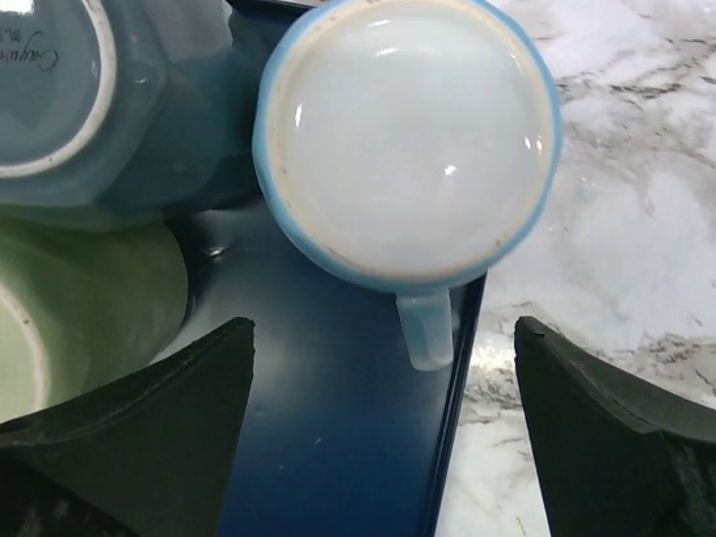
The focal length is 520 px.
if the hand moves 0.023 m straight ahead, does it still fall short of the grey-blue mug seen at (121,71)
No.
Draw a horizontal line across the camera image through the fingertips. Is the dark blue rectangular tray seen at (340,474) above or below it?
Below.
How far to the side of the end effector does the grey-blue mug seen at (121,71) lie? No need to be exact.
5 cm left.
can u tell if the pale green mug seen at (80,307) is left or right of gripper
Left.
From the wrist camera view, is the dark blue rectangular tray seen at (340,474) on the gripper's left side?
Yes.
